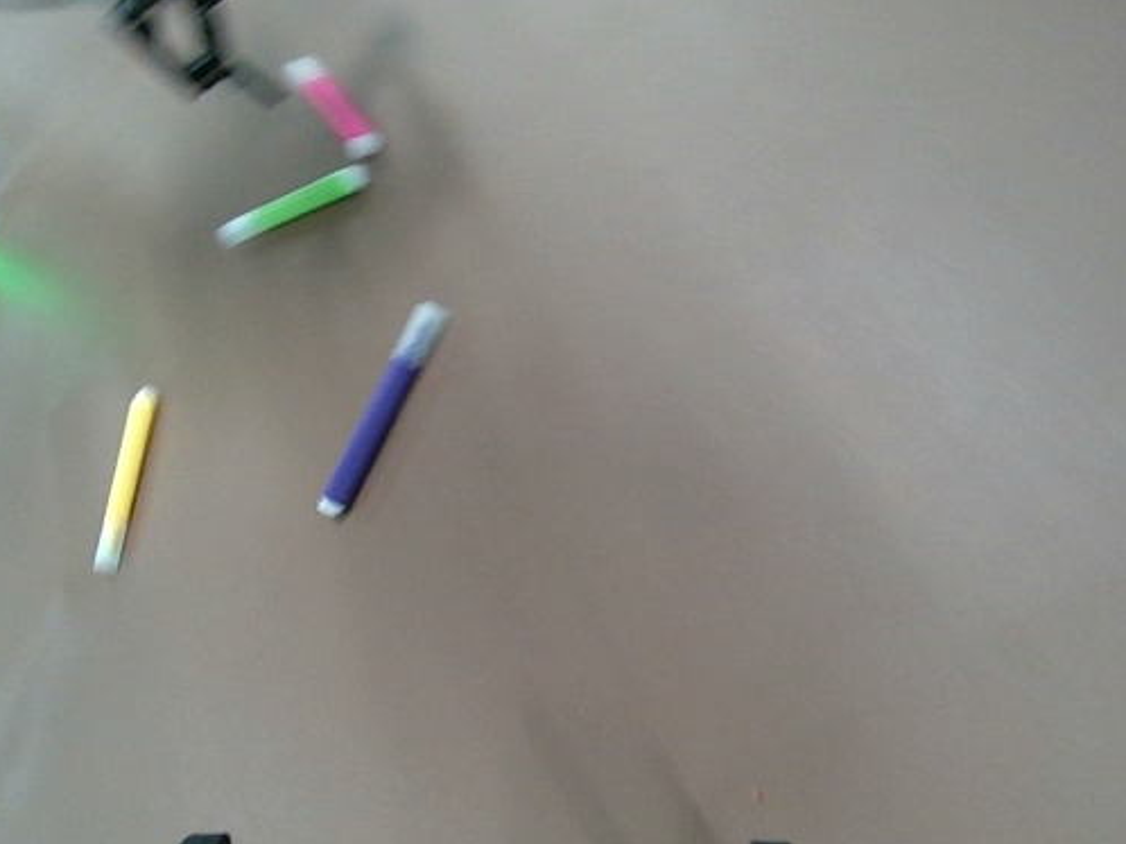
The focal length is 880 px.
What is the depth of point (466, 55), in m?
0.545
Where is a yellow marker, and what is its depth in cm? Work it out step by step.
Position in the image: (148, 401)
Edge pixels: (103, 570), (147, 388)
Size in the image = √((147 - 103)² + (570 - 388)²) = 187 px
Real size ≈ 13.8 cm
Depth = focal length × real size / size in the image = 880 × 13.8 / 187 = 64.9 cm
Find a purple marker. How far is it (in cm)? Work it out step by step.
Position in the image: (423, 333)
Edge pixels: (330, 516), (436, 306)
Size in the image = √((436 - 330)² + (516 - 306)²) = 235 px
Real size ≈ 13.4 cm
Depth = focal length × real size / size in the image = 880 × 13.4 / 235 = 50.2 cm
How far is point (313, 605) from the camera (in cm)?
50.5
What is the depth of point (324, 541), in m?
0.512
